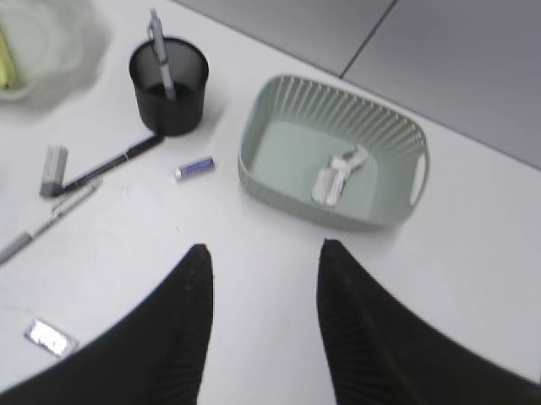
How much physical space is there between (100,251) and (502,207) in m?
0.532

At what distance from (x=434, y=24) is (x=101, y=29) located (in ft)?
1.350

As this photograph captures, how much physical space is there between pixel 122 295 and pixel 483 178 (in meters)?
0.502

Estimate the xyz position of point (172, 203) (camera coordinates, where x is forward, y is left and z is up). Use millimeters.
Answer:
(497, 120, -20)

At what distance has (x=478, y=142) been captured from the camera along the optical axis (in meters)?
0.614

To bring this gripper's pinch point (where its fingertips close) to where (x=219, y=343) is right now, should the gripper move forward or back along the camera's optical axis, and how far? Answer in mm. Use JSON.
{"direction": "forward", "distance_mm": 341}

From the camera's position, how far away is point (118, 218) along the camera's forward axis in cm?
47.9

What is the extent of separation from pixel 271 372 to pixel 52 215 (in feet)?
0.985

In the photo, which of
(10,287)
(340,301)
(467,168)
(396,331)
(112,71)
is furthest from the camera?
(467,168)

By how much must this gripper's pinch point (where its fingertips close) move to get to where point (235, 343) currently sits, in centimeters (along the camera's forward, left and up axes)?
(34.4, 4.0, -15.0)

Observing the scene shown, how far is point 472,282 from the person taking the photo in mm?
545

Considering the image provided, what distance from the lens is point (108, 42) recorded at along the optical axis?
540 mm

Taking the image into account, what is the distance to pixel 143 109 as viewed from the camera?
47.6 cm

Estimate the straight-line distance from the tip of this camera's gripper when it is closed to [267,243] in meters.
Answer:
0.387

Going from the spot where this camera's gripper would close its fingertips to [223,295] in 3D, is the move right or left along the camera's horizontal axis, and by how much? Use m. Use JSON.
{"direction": "left", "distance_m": 0.055}

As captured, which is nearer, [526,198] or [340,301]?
[340,301]

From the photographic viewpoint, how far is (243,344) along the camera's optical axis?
46.7 cm

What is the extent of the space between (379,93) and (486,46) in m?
0.162

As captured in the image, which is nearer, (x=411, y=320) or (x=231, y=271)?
(x=411, y=320)

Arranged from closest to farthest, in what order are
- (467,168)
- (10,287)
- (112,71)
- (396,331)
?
1. (396,331)
2. (10,287)
3. (112,71)
4. (467,168)

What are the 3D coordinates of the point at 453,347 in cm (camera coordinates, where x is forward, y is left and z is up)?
(7.1, -3.1, -2.7)

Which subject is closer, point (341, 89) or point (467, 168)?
point (341, 89)

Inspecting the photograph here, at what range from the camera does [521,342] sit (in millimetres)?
536

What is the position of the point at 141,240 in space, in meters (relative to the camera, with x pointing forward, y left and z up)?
(0.477, 0.150, -0.061)

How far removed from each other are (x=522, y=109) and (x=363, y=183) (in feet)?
0.719

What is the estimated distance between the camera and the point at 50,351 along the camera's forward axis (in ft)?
1.405

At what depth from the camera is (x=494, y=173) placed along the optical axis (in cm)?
60.3
